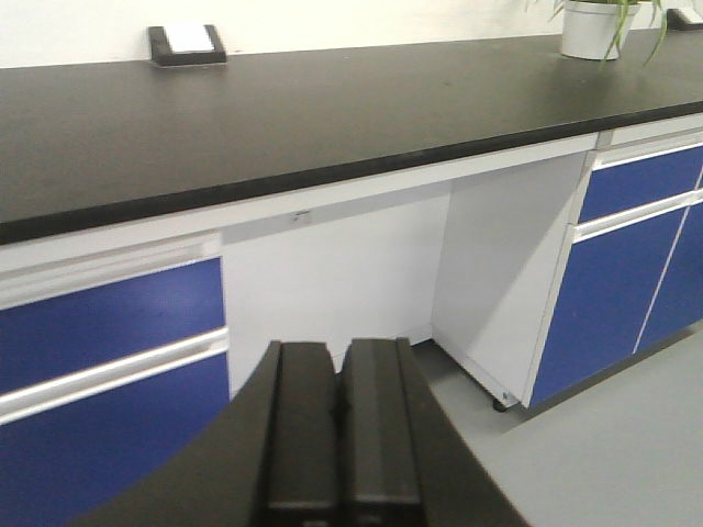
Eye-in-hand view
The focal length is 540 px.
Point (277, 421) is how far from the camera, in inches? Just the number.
3.7
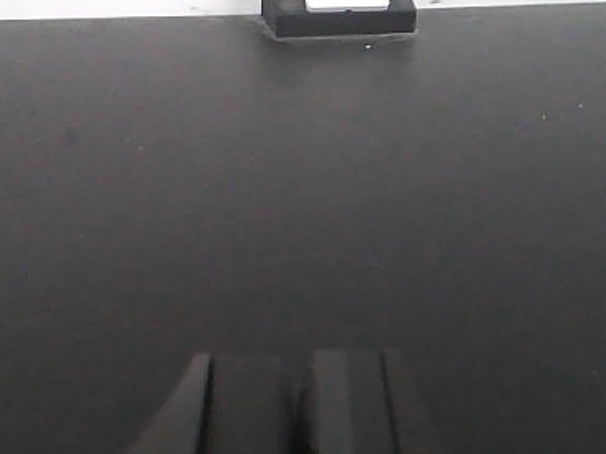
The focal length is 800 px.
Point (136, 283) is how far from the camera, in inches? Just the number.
16.2
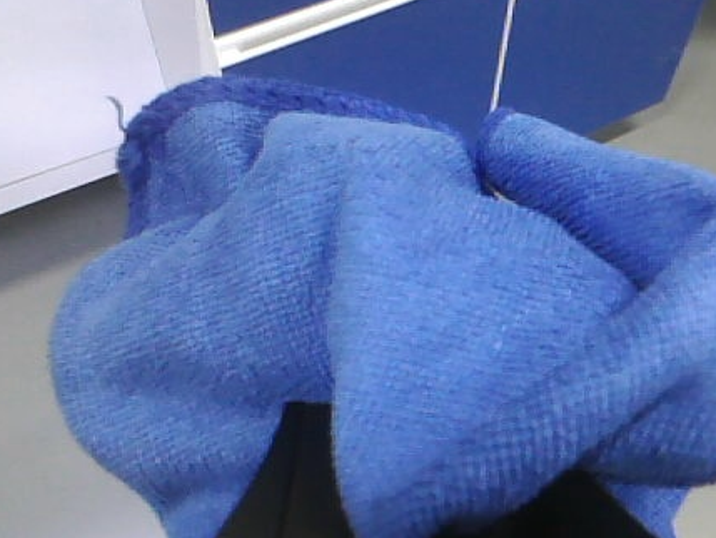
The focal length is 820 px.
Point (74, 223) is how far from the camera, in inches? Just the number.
55.9
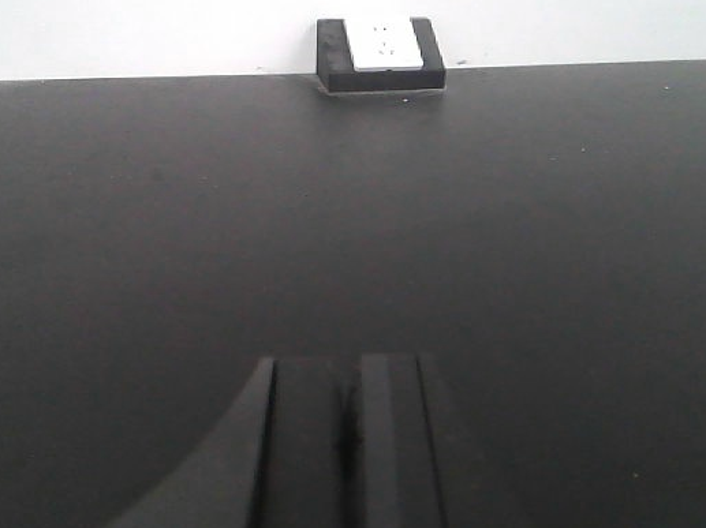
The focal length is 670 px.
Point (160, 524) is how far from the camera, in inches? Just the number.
3.0
